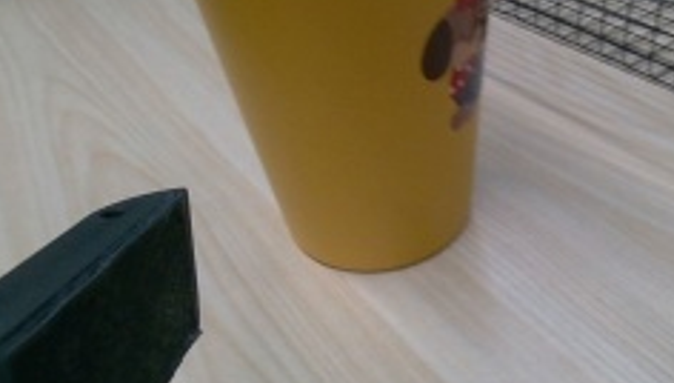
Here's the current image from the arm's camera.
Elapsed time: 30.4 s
Find the depth of the cup at pixel (x=341, y=35). I need it in cm. 12.9 centimetres.
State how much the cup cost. The photo doesn't show the price of the cup, so I can't tell.
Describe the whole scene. A yellow cup with a colourful printed design on its side stands on a light wood-grain surface. A dark gripper finger reaches in from the lower left, and part of a black wire grid is visible in the upper right corner.
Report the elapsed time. The elapsed time is 30.4 s.
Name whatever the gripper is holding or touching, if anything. Nothing visible.
